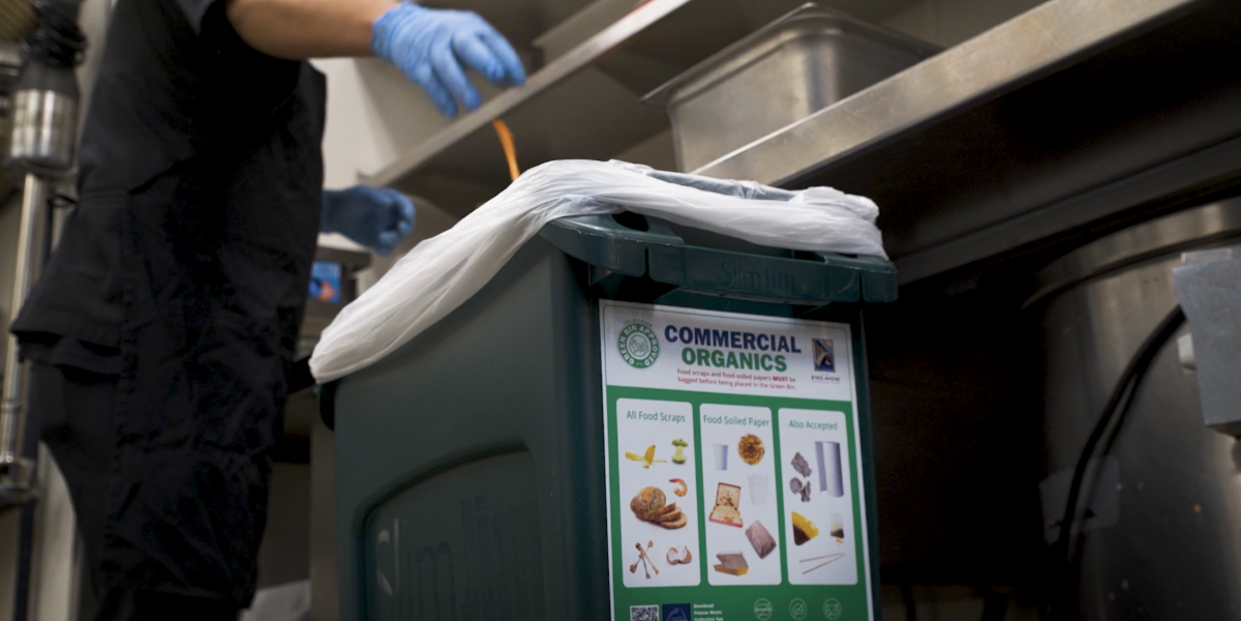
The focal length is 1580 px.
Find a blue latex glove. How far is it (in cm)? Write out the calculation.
Location: (368, 216)
Endpoints: (323, 207), (412, 225)
Span in pixels = √((412 - 323)² + (225 - 207)²) = 91 px
Physical span ≈ 13.2 cm
Distance from the camera = focal length × physical span / span in pixels = 1580 × 13.2 / 91 = 229.2 cm
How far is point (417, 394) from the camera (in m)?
1.203
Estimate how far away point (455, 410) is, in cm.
115.2
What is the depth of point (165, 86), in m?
1.698
